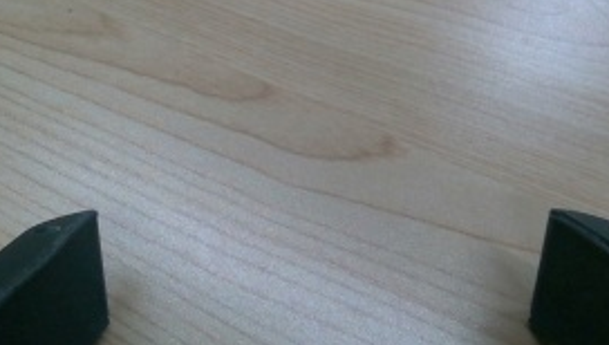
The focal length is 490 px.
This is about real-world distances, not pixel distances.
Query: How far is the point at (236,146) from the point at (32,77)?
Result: 5.9 cm
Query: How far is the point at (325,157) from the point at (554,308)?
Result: 5.7 cm
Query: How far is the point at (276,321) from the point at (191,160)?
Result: 4.3 cm
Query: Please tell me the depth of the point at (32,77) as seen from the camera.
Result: 12.6 cm
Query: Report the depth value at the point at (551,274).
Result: 8.3 cm
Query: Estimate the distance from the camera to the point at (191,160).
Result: 11.6 cm
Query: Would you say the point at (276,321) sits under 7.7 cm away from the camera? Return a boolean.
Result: False
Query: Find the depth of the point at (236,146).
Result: 11.8 cm
